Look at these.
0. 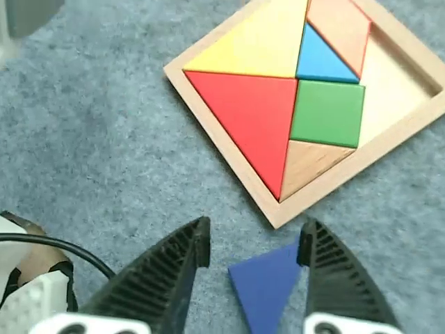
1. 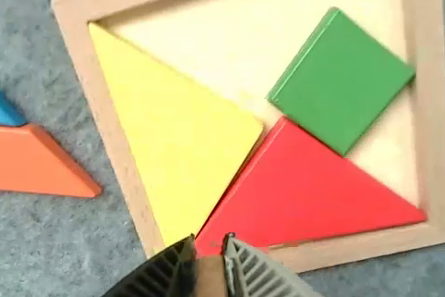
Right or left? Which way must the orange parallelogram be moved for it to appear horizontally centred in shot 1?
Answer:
right
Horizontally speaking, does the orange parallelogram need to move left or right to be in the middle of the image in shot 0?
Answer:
left
